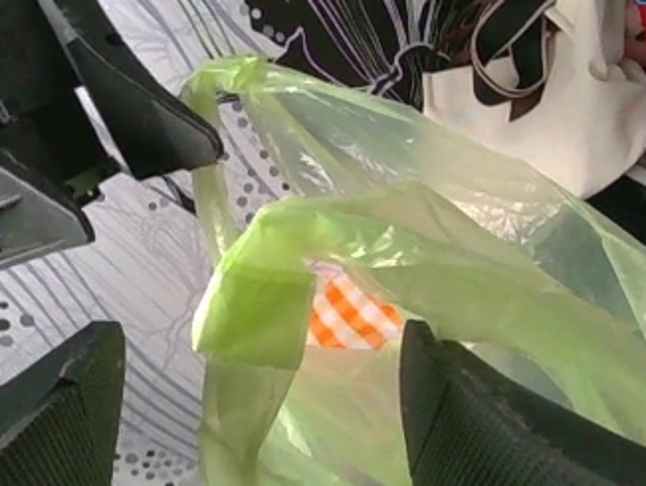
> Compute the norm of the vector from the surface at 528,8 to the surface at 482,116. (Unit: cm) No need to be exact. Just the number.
13
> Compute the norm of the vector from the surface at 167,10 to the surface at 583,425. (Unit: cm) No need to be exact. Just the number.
76
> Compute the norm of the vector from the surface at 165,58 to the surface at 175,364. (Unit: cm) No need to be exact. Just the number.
37
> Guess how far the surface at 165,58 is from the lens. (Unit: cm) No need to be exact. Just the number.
80
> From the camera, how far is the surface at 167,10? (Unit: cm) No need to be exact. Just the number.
78
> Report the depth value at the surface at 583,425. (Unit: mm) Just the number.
94
